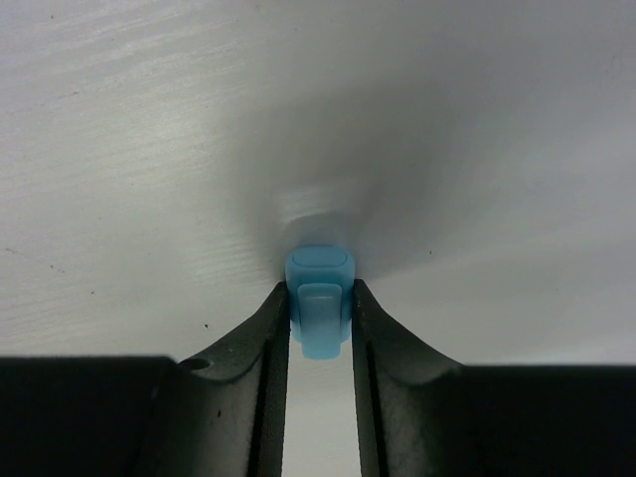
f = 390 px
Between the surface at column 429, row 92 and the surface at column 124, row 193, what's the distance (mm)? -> Somewhere around 95 mm.
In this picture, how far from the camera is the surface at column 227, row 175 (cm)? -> 11.8 cm or so.
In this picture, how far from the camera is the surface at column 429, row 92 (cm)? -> Roughly 10.8 cm.
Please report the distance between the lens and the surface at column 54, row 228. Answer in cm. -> The depth is 12.3 cm.
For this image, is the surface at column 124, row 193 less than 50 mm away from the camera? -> No.
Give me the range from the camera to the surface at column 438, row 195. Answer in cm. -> Close to 13.1 cm.
